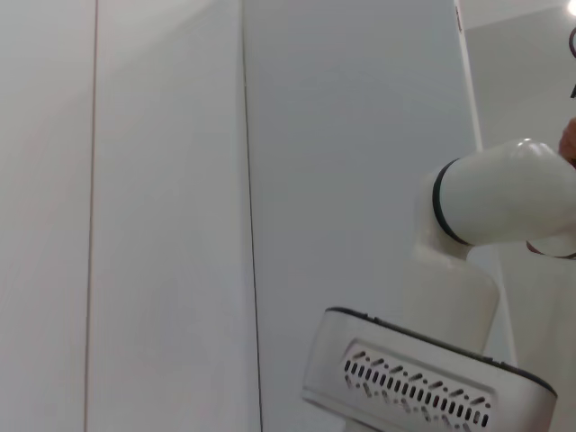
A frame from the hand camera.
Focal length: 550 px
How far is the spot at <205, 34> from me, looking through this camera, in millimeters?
917 mm
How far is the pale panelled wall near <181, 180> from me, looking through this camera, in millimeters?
781 mm
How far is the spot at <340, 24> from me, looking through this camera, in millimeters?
953 mm
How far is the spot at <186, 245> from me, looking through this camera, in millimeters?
767 mm
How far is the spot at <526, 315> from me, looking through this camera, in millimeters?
1652 mm
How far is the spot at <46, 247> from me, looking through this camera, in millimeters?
539 mm
